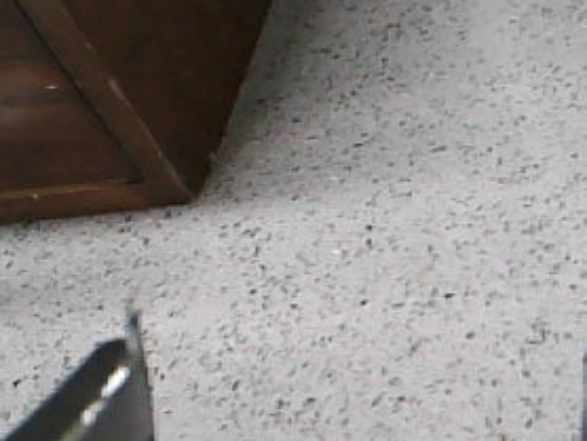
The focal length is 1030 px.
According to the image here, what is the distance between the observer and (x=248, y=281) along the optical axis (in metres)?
0.30

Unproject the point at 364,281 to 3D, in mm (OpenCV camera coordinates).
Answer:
(20, 17, 288)

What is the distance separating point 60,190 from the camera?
13.40 inches

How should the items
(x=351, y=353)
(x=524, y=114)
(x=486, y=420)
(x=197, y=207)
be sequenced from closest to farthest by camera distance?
(x=486, y=420)
(x=351, y=353)
(x=524, y=114)
(x=197, y=207)

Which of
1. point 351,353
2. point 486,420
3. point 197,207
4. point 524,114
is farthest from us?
point 197,207

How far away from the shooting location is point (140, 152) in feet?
1.04

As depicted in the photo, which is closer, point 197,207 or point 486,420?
point 486,420

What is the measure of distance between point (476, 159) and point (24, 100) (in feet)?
0.44

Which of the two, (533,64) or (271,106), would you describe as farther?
(271,106)

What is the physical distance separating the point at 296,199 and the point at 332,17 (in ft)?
0.29

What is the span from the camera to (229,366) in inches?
11.30

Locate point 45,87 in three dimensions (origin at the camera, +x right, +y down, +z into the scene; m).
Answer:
(-0.071, -0.038, 0.300)

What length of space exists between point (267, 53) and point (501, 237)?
0.441 feet

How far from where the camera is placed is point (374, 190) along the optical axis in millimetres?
309

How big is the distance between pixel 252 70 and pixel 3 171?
92 millimetres

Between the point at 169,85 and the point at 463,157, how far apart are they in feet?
0.31

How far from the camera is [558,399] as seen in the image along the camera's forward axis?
0.789 ft

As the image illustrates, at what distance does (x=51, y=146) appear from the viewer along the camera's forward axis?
1.060 ft

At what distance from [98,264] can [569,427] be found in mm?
162

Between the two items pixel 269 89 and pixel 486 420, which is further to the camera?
pixel 269 89

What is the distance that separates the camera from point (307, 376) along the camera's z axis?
274 mm

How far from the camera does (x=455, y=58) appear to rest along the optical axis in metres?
0.34

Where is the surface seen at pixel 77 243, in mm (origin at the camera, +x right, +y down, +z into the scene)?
(-70, 7, 345)
